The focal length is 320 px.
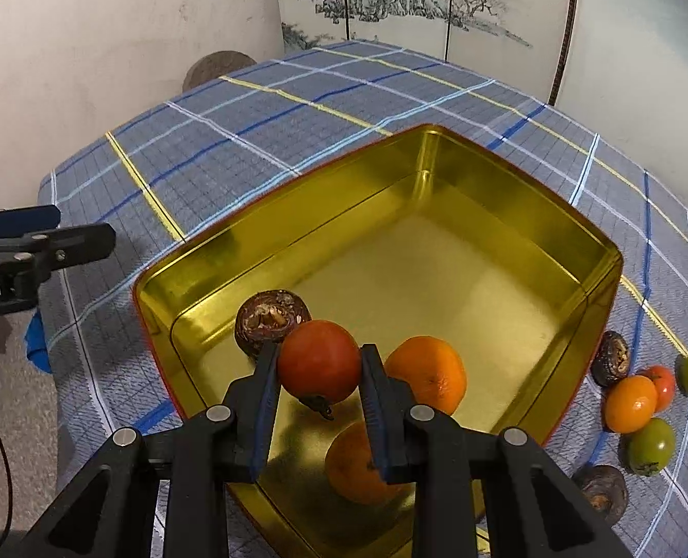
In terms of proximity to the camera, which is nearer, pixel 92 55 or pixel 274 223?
pixel 274 223

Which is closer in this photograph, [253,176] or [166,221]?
[166,221]

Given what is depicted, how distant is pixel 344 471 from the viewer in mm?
107

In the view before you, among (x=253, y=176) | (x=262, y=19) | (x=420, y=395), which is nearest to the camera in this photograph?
(x=420, y=395)

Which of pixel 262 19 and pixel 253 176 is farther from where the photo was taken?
pixel 262 19

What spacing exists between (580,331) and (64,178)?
1.865 ft

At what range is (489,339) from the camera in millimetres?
169

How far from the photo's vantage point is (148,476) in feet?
0.195

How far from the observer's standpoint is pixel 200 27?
1078mm

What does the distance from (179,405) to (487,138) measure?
0.365 m

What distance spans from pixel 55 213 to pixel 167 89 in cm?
153.4

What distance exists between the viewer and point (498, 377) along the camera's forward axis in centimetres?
15.5

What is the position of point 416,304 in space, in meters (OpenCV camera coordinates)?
(0.043, 0.015, 0.183)

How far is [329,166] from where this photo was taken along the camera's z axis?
0.599 ft

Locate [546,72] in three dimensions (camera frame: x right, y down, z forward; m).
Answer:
(0.552, -0.535, 0.574)

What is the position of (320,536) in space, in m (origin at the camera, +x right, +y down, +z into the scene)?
(-0.008, 0.119, 0.110)

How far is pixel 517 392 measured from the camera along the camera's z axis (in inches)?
5.88

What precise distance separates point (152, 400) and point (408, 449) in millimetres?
147

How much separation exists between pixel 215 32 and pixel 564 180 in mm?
1698

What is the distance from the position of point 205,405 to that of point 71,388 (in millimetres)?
106

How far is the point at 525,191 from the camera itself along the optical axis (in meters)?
0.192

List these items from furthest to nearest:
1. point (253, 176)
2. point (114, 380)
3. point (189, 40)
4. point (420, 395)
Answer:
point (189, 40) > point (253, 176) > point (114, 380) > point (420, 395)

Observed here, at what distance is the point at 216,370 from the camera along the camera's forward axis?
0.521 ft
